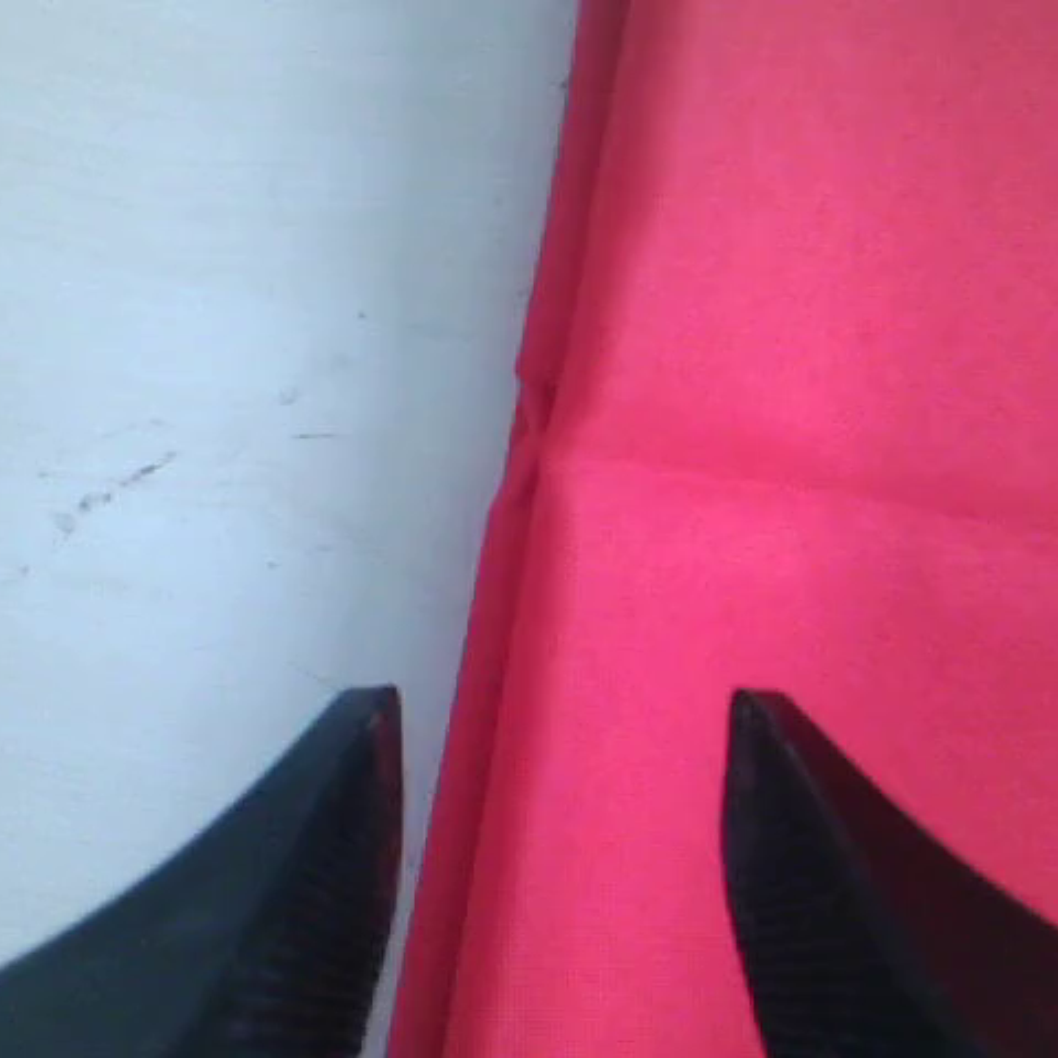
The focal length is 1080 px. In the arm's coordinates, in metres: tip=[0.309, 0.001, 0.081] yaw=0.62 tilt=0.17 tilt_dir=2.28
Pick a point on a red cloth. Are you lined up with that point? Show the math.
Red cloth: pixel (900, 439)
Spot straight below the gripper: (574, 550)
Offset right in the image ≈ 0.063 m
Offset up in the image ≈ 0.023 m
Image right, in the arm's axes = (cos(yaw), sin(yaw)) = (cos(0.62), sin(0.62)) = (0.814, 0.581)
Image up, in the arm's axes = (-sin(yaw), cos(yaw)) = (-0.581, 0.814)
Move = offset right × image right + offset up × image up = 0.063 × (0.814, 0.581) + 0.023 × (-0.581, 0.814) = (0.038, 0.055) m
Target = tip + move = (0.309, 0.001) + (0.038, 0.055) = (0.347, 0.056) m
Distance to move = √(0.038² + 0.055²) = 0.067 m
Lined up (within 0.02 m)? 0.067 ≥ 0.02, so no
